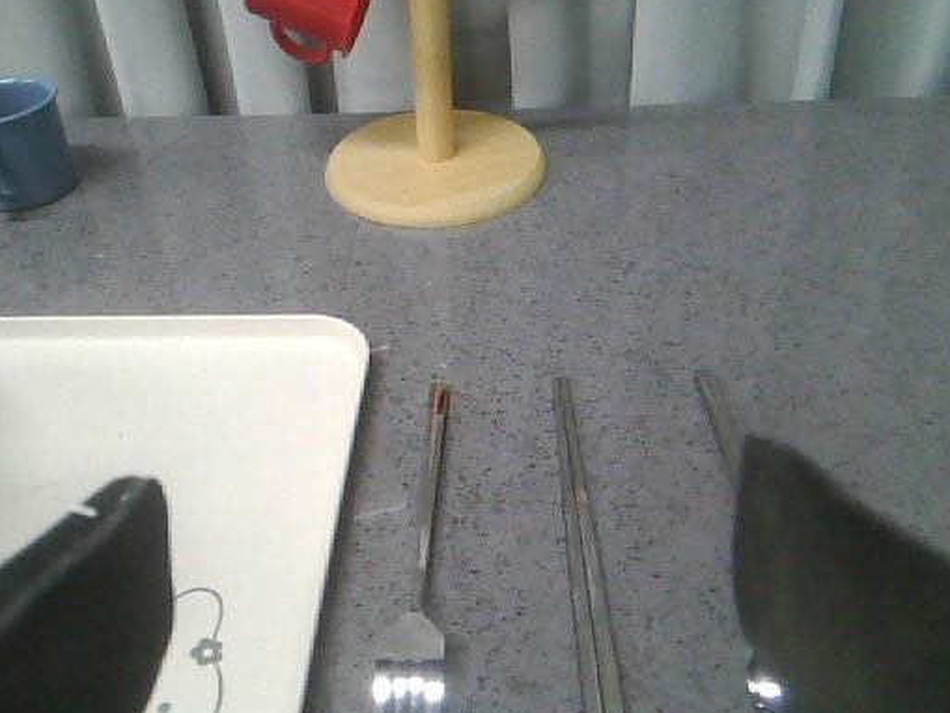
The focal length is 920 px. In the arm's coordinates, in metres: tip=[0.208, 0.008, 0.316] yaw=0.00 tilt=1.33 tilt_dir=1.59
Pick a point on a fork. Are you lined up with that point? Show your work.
Fork: at (419, 605)
Where the gripper would land, going straight down: below the picture
Gap right in the picture ≈ -0.033 m
Gap up in the picture ≈ 0.142 m
Picture right, in the arm's axes = (cos(yaw), sin(yaw)) = (cos(0.00), sin(0.00)) = (1.000, 0.000)
Picture up, in the arm's axes = (-sin(yaw), cos(yaw)) = (0.000, 1.000)
Move = gap right × picture right + gap up × picture up = -0.033 × (1.000, 0.000) + 0.142 × (0.000, 1.000) = (-0.033, 0.142) m
New position = tip + move = (0.208, 0.008) + (-0.033, 0.142) = (0.175, 0.150) m
Distance to move = √((-0.033)² + 0.142²) = 0.146 m
Lined up (within 0.02 m)? 0.146 ≥ 0.02, so no
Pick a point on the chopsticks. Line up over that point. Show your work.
Chopsticks: at (583, 568)
Where the gripper would land, going straight down: below the picture
Gap right in the picture ≈ 0.031 m
Gap up in the picture ≈ 0.156 m
Picture right, in the arm's axes = (cos(yaw), sin(yaw)) = (cos(0.00), sin(0.00)) = (1.000, 0.000)
Picture up, in the arm's axes = (-sin(yaw), cos(yaw)) = (0.000, 1.000)
Move = gap right × picture right + gap up × picture up = 0.031 × (1.000, 0.000) + 0.156 × (0.000, 1.000) = (0.031, 0.156) m
New position = tip + move = (0.208, 0.008) + (0.031, 0.156) = (0.239, 0.164) m
Distance to move = √(0.031² + 0.156²) = 0.159 m
Lined up already (within 0.02 m)? 0.159 ≥ 0.02, so no
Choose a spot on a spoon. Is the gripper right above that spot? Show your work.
Spoon: at (717, 413)
Where the gripper would land, going straight down: below the picture
Gap right in the picture ≈ 0.102 m
Gap up in the picture ≈ 0.236 m
Picture right, in the arm's axes = (cos(yaw), sin(yaw)) = (cos(0.00), sin(0.00)) = (1.000, 0.000)
Picture up, in the arm's axes = (-sin(yaw), cos(yaw)) = (0.000, 1.000)
Move = gap right × picture right + gap up × picture up = 0.102 × (1.000, 0.000) + 0.236 × (0.000, 1.000) = (0.102, 0.236) m
New position = tip + move = (0.208, 0.008) + (0.102, 0.236) = (0.310, 0.244) m
Distance to move = √(0.102² + 0.236²) = 0.257 m
Lined up (within 0.02 m)? 0.257 ≥ 0.02, so no
